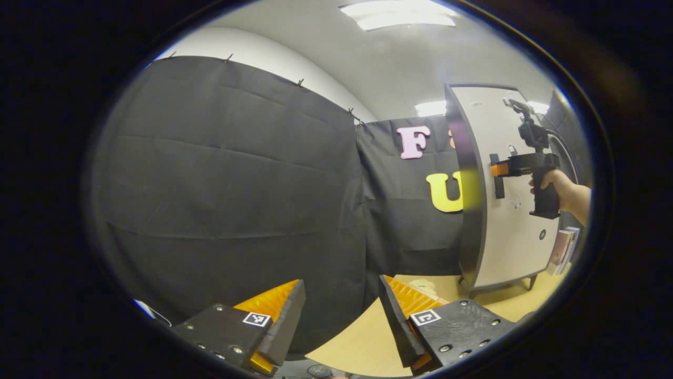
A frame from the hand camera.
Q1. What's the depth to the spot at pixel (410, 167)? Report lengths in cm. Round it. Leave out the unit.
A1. 127

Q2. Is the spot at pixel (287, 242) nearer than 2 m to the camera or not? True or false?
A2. True

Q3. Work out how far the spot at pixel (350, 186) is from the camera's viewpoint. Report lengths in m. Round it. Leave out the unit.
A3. 1.33

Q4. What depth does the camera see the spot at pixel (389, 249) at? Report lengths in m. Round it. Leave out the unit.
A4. 1.12

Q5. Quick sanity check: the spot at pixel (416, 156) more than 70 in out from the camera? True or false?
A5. False

